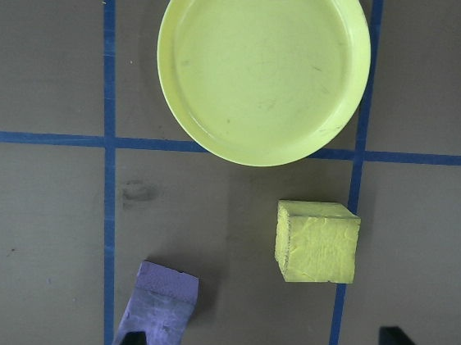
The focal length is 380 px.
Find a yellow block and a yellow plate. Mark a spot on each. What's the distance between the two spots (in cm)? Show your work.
Yellow block: at (317, 242), depth ~ 32.4 cm
Yellow plate: at (264, 77), depth ~ 34.7 cm
Difference in the image plane ~ 15.4 cm
Depth difference = 34.7 - 32.4 = 2.3 cm
Total distance = sqrt(difference in the image plane**2 + depth difference**2) = sqrt(15.4**2 + 2.3**2) = 15.6 cm
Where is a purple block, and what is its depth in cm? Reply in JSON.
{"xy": [158, 311], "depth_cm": 32.8}
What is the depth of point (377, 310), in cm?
40.6
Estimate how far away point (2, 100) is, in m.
0.34
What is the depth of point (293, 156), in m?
0.35
